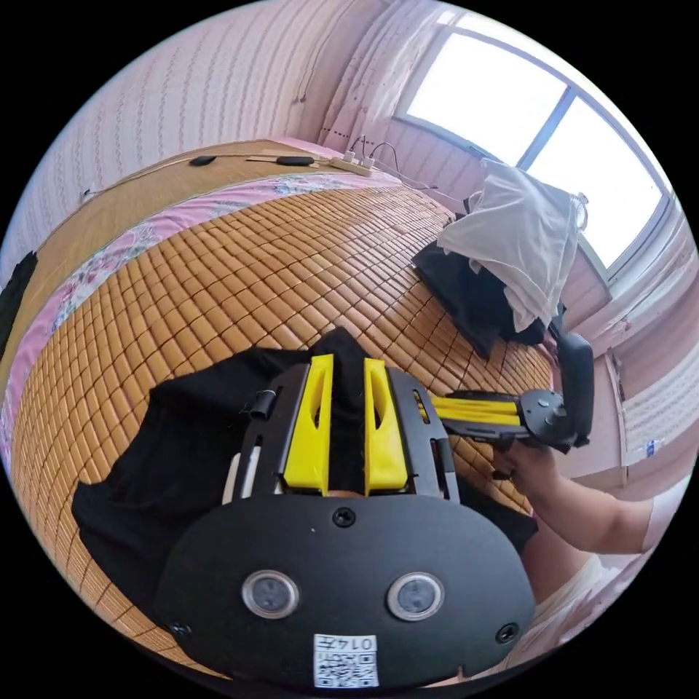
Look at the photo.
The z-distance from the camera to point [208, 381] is 7.4 in.
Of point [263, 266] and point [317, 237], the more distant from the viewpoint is point [317, 237].
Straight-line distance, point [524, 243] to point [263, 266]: 18.0 in.
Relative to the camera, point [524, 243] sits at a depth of 9.9 in.
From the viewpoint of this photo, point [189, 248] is 11.1 in away.
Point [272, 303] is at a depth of 10.9 in.
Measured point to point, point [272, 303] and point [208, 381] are 5.6 in apart.
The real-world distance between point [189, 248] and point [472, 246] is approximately 20.0 in.
